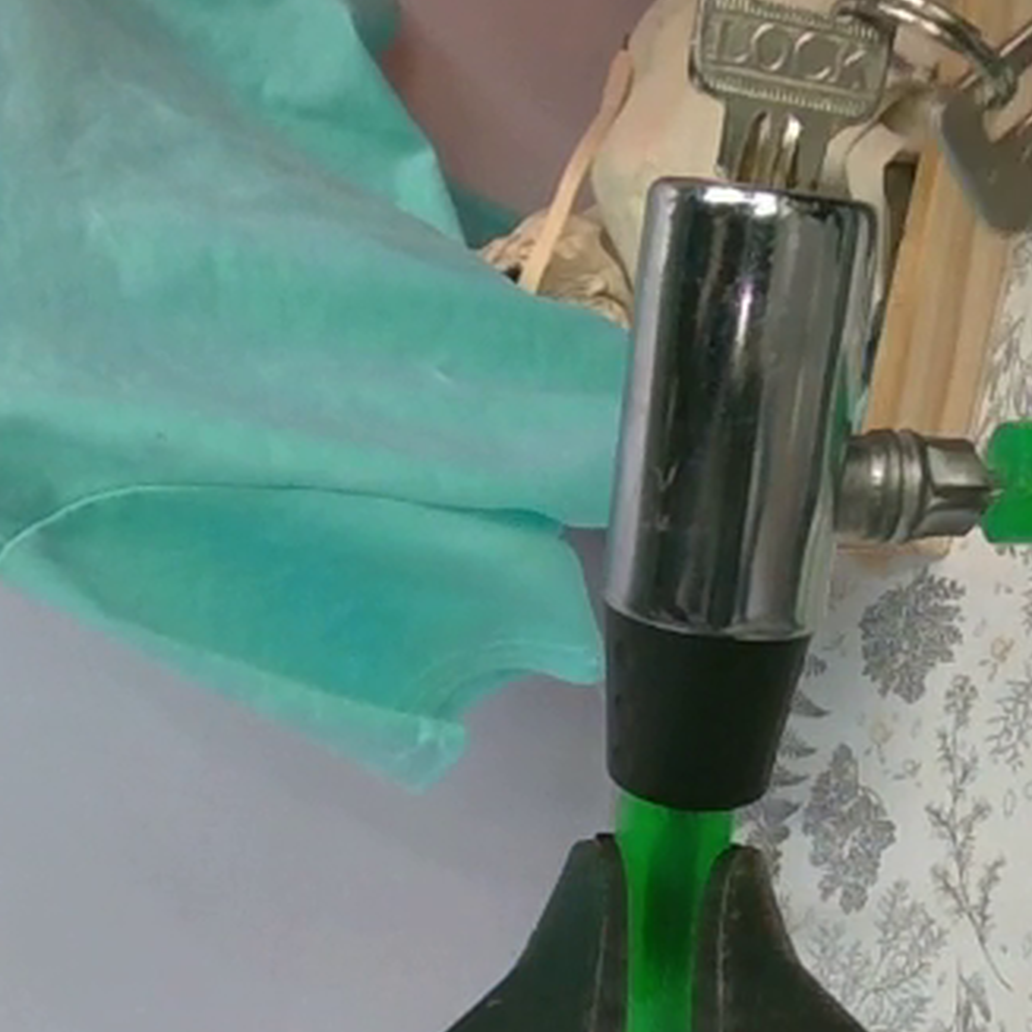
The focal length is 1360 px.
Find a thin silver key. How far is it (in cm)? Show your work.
Location: (790, 64)
Edge pixels: (696, 37), (889, 70)
Size in pixels = sqrt((889 - 696)**2 + (70 - 37)**2) = 196 px
Actual size ~ 1.8 cm
Depth = focal length * actual size / size in pixels = 1360 * 1.8 / 196 = 12.5 cm
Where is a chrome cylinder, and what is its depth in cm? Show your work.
Location: (755, 254)
Edge pixels: (717, 637), (768, 191)
Size in pixels = sqrt((768 - 717)**2 + (637 - 191)**2) = 449 px
Actual size ~ 3.9 cm
Depth = focal length * actual size / size in pixels = 1360 * 3.9 / 449 = 11.8 cm
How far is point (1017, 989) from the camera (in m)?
0.510
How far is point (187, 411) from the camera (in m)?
0.380
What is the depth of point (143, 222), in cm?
44.9
